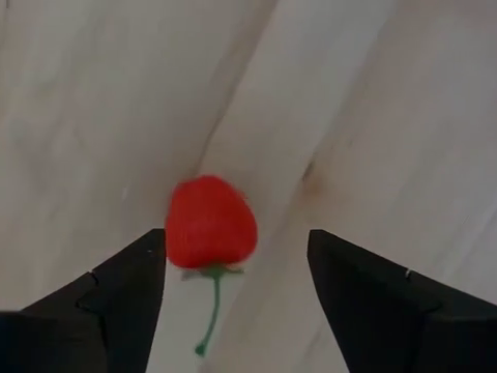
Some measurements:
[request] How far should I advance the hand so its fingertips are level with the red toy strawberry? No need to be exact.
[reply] Looks like 3 cm.
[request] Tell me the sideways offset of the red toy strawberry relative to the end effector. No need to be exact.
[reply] It comes to 1 cm left.
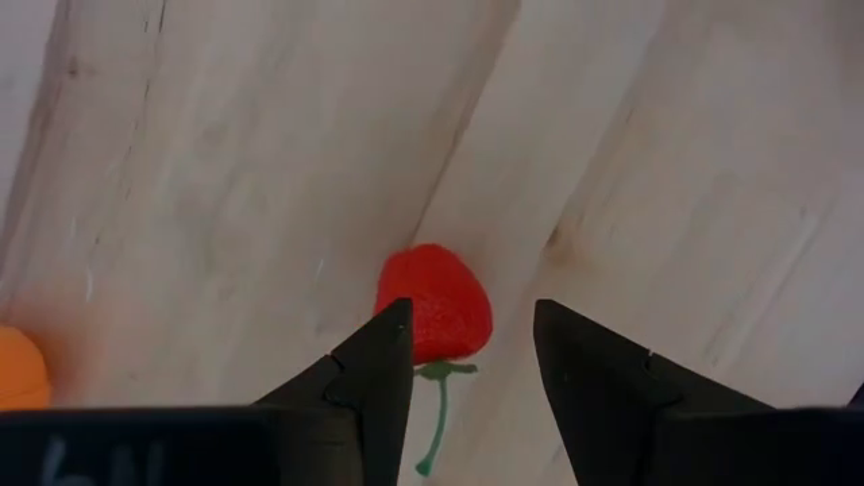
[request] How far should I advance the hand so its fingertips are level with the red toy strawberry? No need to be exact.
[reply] Looks like 4 cm.
